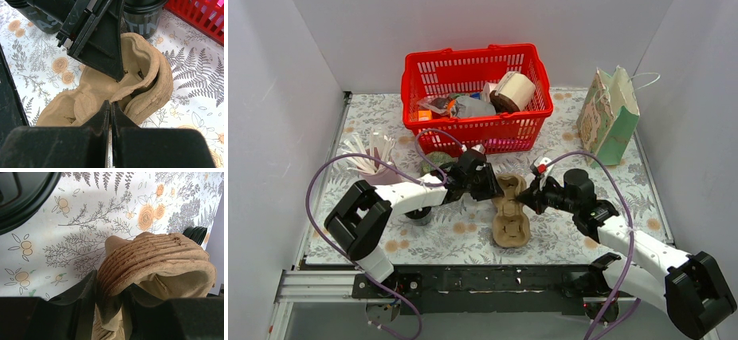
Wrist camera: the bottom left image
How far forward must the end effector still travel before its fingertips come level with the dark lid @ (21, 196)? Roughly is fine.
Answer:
roughly 4 centimetres
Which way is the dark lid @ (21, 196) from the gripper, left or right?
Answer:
left
